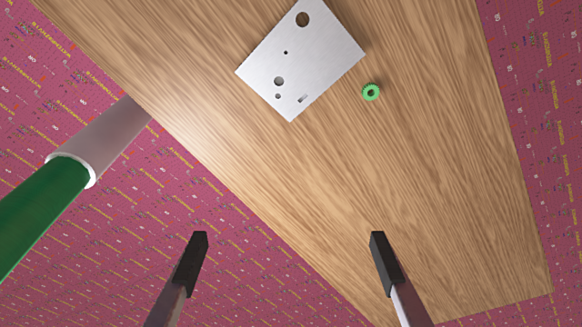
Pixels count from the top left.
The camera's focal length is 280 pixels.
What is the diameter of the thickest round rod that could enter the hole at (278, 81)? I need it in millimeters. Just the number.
16
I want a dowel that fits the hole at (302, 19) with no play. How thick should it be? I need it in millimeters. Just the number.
20
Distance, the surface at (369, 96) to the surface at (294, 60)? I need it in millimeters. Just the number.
137
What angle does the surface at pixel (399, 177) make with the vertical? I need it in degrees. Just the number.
90
